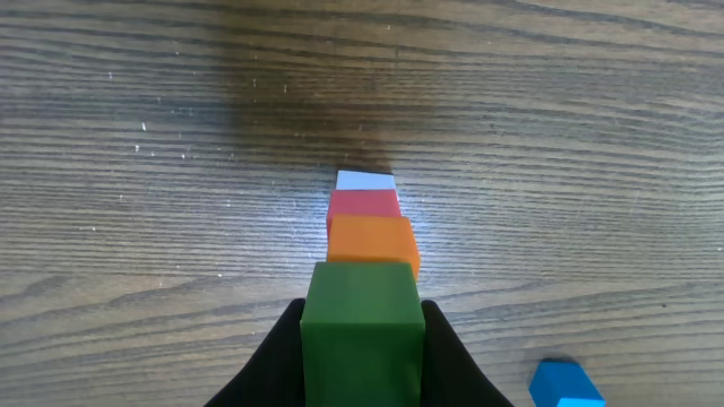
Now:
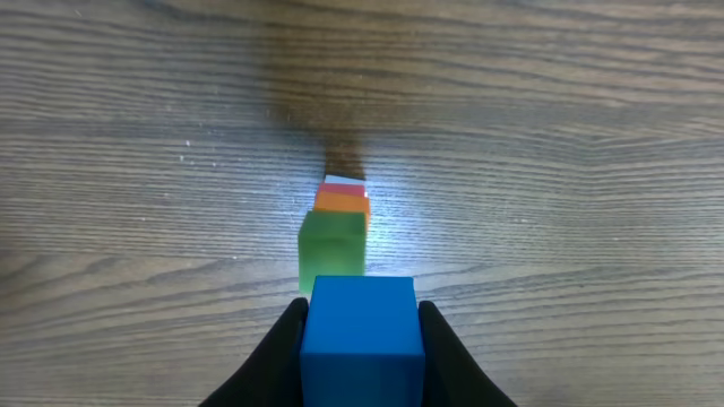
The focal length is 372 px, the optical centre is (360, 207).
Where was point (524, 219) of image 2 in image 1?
[601, 225]
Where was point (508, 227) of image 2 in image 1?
[579, 235]
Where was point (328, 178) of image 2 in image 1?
[342, 173]
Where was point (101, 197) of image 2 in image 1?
[32, 200]
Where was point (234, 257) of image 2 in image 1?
[219, 274]
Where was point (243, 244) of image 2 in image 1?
[230, 259]
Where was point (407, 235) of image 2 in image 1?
[446, 246]
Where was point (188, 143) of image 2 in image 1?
[144, 126]
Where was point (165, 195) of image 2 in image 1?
[120, 197]
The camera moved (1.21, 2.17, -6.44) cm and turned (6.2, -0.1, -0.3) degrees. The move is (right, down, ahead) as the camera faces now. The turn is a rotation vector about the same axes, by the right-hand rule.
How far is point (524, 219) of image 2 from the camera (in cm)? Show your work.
In image 1: (601, 225)
Lens distortion: small
Corrected for the turn = (601, 225) rotated by (-6.2, 0.1, 0.3) degrees = (604, 267)
Parallax in x = 604 - 524 = 80 px
Pixels from centre = 604 - 360 = 244 px
Depth = (focal length × move right - pixels from centre × move ahead) / parallax = (372 × 1.21 - 244 × (-6.44)) / 80 = (450.12 - (-1571.36)) / 80 = 2021.48 / 80 = 25.3 cm
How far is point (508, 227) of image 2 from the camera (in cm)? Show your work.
In image 1: (579, 235)
Lens distortion: small
Corrected for the turn = (579, 235) rotated by (-6.2, 0.1, 0.3) degrees = (583, 277)
Parallax in x = 583 - 508 = 75 px
Pixels from centre = 583 - 360 = 223 px
Depth = (focal length × move right - pixels from centre × move ahead) / parallax = (372 × 1.21 - 223 × (-6.44)) / 75 = (450.12 - (-1436.12)) / 75 = 1886.24 / 75 = 25.1 cm
